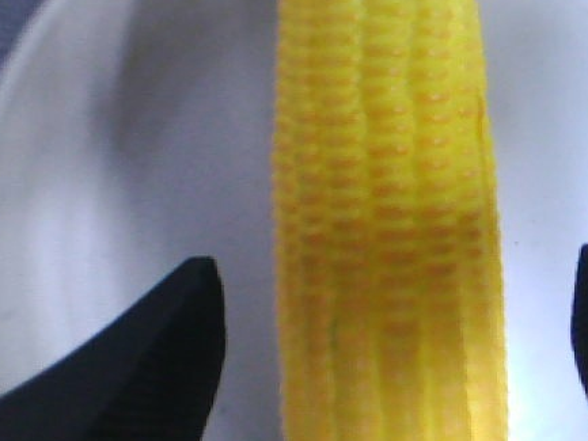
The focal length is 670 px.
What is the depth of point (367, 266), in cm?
11.6
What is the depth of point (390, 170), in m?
0.118
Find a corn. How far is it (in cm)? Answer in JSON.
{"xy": [390, 284], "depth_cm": 11.5}
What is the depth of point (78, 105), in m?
0.165
